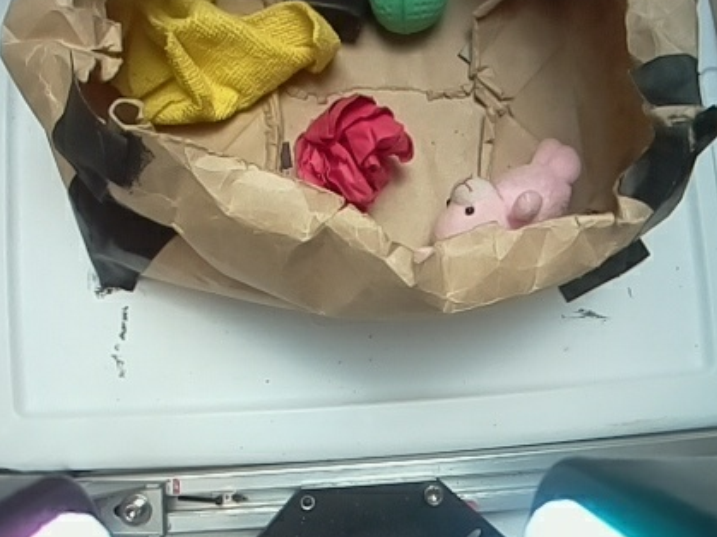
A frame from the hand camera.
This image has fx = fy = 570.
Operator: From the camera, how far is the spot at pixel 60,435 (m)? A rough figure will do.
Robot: 0.27 m
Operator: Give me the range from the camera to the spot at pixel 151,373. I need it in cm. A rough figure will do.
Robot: 28 cm
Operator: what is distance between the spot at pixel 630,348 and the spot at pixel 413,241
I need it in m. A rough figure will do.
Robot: 0.13 m
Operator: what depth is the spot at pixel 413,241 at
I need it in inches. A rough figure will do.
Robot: 12 in
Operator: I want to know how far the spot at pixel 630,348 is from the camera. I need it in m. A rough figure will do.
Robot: 0.31 m
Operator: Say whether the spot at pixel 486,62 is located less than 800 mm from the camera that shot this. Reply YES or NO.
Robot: YES
